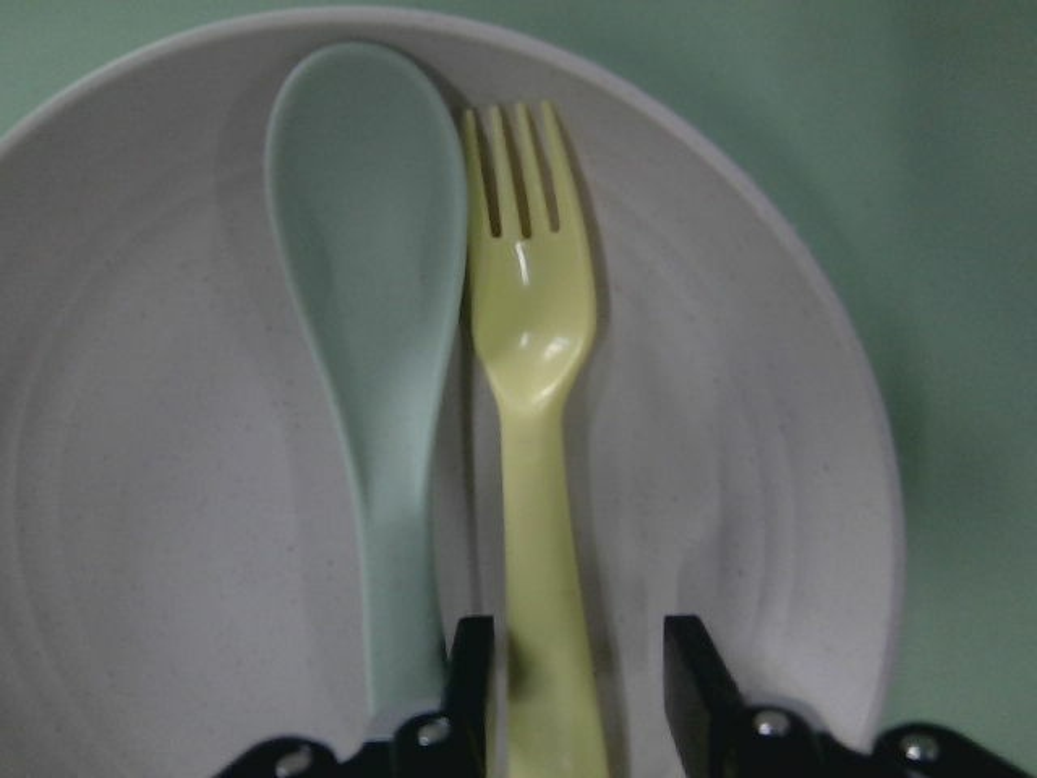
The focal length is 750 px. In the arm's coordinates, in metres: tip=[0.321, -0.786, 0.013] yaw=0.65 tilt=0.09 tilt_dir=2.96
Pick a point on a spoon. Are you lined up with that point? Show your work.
Spoon: pixel (365, 169)
Spot straight below the gripper: (578, 662)
Offset right in the image: about -0.039 m
Offset up in the image: about 0.102 m
Image right, in the arm's axes = (cos(yaw), sin(yaw)) = (cos(0.65), sin(0.65)) = (0.796, 0.605)
Image up, in the arm's axes = (-sin(yaw), cos(yaw)) = (-0.605, 0.796)
Move = offset right * image right + offset up * image up = -0.039 * (0.796, 0.605) + 0.102 * (-0.605, 0.796) = (-0.093, 0.058) m
New position = tip + move = (0.321, -0.786) + (-0.093, 0.058) = (0.228, -0.728) m
Length of the move = sqrt((-0.093)^2 + 0.058^2) = 0.110 m
Lined up (within 0.02 m)? 0.110 >= 0.02, so no
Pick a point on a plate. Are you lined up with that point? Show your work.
Plate: pixel (182, 576)
Spot straight below the gripper: (578, 662)
Offset right in the image: about -0.087 m
Offset up in the image: about 0.018 m
Image right, in the arm's axes = (cos(yaw), sin(yaw)) = (cos(0.65), sin(0.65)) = (0.796, 0.605)
Image up, in the arm's axes = (-sin(yaw), cos(yaw)) = (-0.605, 0.796)
Move = offset right * image right + offset up * image up = -0.087 * (0.796, 0.605) + 0.018 * (-0.605, 0.796) = (-0.080, -0.038) m
New position = tip + move = (0.321, -0.786) + (-0.080, -0.038) = (0.241, -0.824) m
Length of the move = sqrt((-0.080)^2 + (-0.038)^2) = 0.089 m
Lined up (within 0.02 m)? 0.089 >= 0.02, so no
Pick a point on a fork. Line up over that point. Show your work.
Fork: pixel (530, 274)
Spot straight below the gripper: (578, 662)
Offset right in the image: about -0.007 m
Offset up in the image: about 0.081 m
Image right, in the arm's axes = (cos(yaw), sin(yaw)) = (cos(0.65), sin(0.65)) = (0.796, 0.605)
Image up, in the arm's axes = (-sin(yaw), cos(yaw)) = (-0.605, 0.796)
Move = offset right * image right + offset up * image up = -0.007 * (0.796, 0.605) + 0.081 * (-0.605, 0.796) = (-0.055, 0.060) m
New position = tip + move = (0.321, -0.786) + (-0.055, 0.060) = (0.266, -0.726) m
Length of the move = sqrt((-0.055)^2 + 0.060^2) = 0.081 m
Lined up to begin with (within 0.02 m)? 0.081 >= 0.02, so no
